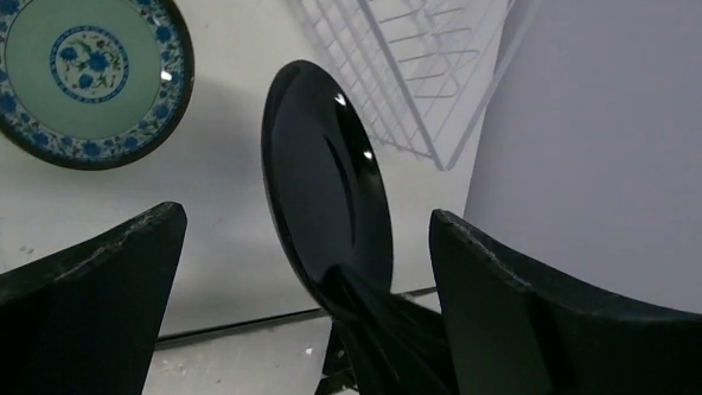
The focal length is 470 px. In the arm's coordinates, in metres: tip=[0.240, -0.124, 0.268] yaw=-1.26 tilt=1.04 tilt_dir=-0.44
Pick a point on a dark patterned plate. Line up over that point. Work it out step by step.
Dark patterned plate: at (78, 40)
Going straight down, the gripper lands at: (40, 139)
Error right in the picture: about 0.032 m
Error up in the picture: about 0.065 m
Picture right, in the arm's axes = (cos(yaw), sin(yaw)) = (cos(-1.26), sin(-1.26)) = (0.306, -0.952)
Picture up, in the arm's axes = (-sin(yaw), cos(yaw)) = (0.952, 0.306)
Move = error right * picture right + error up * picture up = 0.032 * (0.306, -0.952) + 0.065 * (0.952, 0.306) = (0.072, -0.011) m
Target = tip + move = (0.240, -0.124) + (0.072, -0.011) = (0.312, -0.135) m
Distance to move = sqrt(0.072^2 + (-0.011)^2) = 0.073 m
Lined up to begin with (within 0.02 m)? 0.073 >= 0.02, so no
